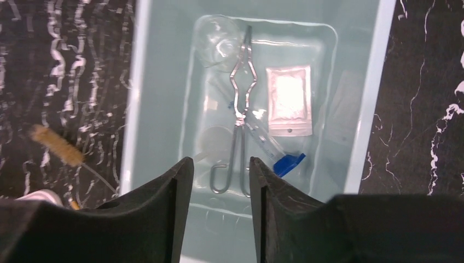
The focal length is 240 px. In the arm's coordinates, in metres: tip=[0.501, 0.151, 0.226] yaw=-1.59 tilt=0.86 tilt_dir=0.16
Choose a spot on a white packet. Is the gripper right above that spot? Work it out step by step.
White packet: at (289, 79)
Where the gripper would land: (253, 141)
Gap right in the picture ~ 0.050 m
Gap up in the picture ~ 0.086 m
Picture right, in the arm's axes = (cos(yaw), sin(yaw)) = (cos(-1.59), sin(-1.59)) = (-0.019, -1.000)
Picture up, in the arm's axes = (-sin(yaw), cos(yaw)) = (1.000, -0.019)
Move = gap right * picture right + gap up * picture up = 0.050 * (-0.019, -1.000) + 0.086 * (1.000, -0.019) = (0.085, -0.052) m
Goal = tip + move = (0.501, 0.151) + (0.085, -0.052) = (0.586, 0.099) m
Distance to move = sqrt(0.085**2 + (-0.052)**2) = 0.100 m
Lined up (within 0.02 m)? 0.100 >= 0.02, so no
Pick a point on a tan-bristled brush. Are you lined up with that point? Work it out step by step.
Tan-bristled brush: at (42, 134)
Where the gripper would land: (253, 141)
Gap right in the picture ~ -0.346 m
Gap up in the picture ~ 0.010 m
Picture right, in the arm's axes = (cos(yaw), sin(yaw)) = (cos(-1.59), sin(-1.59)) = (-0.019, -1.000)
Picture up, in the arm's axes = (-sin(yaw), cos(yaw)) = (1.000, -0.019)
Move = gap right * picture right + gap up * picture up = -0.346 * (-0.019, -1.000) + 0.010 * (1.000, -0.019) = (0.017, 0.346) m
Goal = tip + move = (0.501, 0.151) + (0.017, 0.346) = (0.518, 0.497) m
Distance to move = sqrt(0.017**2 + 0.346**2) = 0.346 m
Lined up (within 0.02 m)? 0.346 >= 0.02, so no
